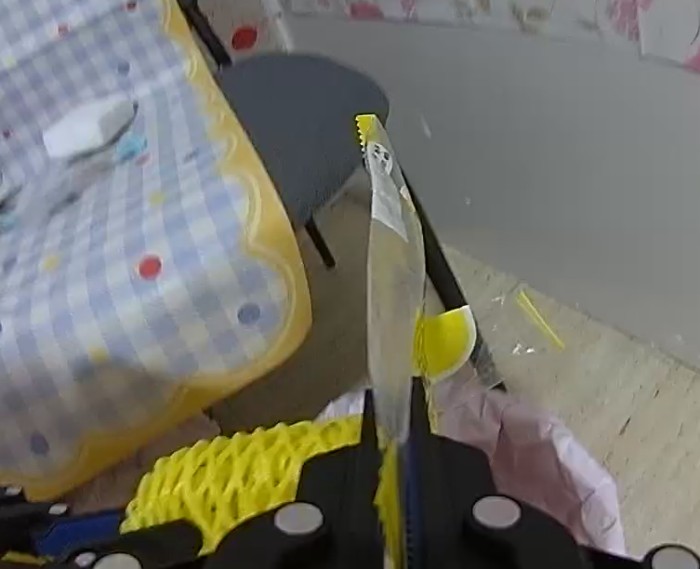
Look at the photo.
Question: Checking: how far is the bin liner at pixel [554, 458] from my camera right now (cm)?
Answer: Approximately 35.6 centimetres.

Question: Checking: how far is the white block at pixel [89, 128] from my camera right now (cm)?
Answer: Approximately 51.3 centimetres.

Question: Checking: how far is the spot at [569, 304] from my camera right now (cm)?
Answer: Approximately 79.1 centimetres.

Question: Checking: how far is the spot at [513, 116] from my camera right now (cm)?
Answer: Approximately 64.0 centimetres.

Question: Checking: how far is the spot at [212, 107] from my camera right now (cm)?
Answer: Approximately 48.9 centimetres.

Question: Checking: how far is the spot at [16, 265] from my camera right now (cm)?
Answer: Approximately 38.8 centimetres.

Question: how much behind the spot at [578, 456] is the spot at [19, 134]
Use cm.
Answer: Approximately 23.2 centimetres.

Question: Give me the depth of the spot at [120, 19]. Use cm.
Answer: Approximately 56.2 centimetres.

